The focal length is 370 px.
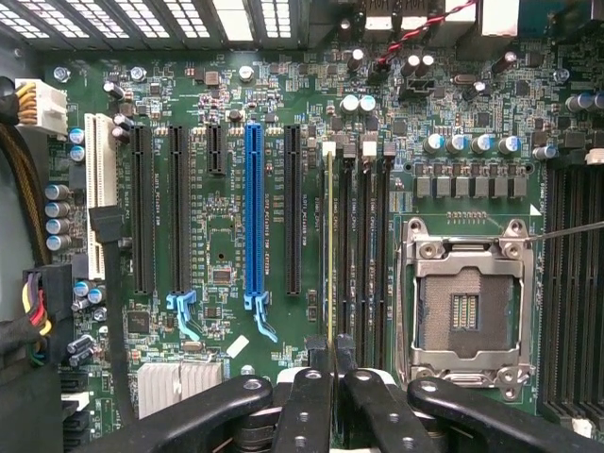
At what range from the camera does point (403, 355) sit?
207 mm

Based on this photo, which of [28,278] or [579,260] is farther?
[579,260]

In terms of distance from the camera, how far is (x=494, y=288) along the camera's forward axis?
0.669 ft

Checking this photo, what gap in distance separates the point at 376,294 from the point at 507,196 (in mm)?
90

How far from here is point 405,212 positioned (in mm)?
204

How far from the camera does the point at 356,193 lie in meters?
0.204

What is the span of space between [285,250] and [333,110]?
0.080m

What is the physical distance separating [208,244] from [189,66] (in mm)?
98

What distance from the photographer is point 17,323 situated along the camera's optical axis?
0.152 metres

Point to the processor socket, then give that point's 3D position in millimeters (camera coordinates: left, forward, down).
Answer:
[463, 310], at (-90, 205, 44)

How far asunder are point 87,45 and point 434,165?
0.197 meters

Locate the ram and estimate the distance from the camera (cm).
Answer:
[328, 246], 20.0 cm

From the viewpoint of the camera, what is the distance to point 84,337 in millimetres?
206

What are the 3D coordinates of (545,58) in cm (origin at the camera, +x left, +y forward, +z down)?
(-13.3, 20.0, -9.4)

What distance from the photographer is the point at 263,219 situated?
0.667ft

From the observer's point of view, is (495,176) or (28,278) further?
(495,176)

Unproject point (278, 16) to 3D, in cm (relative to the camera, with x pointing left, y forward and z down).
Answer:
(1.0, 16.7, -9.7)

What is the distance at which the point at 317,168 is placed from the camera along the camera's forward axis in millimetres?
203
